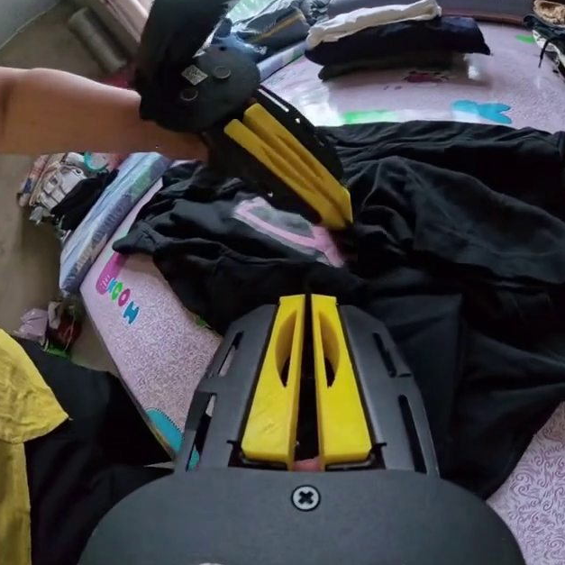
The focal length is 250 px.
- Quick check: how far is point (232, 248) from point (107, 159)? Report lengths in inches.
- About 70.3 inches
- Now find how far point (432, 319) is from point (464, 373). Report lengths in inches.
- About 1.7 inches
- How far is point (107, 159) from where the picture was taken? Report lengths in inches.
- About 55.3 inches
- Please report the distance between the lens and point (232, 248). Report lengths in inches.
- About 11.7 inches
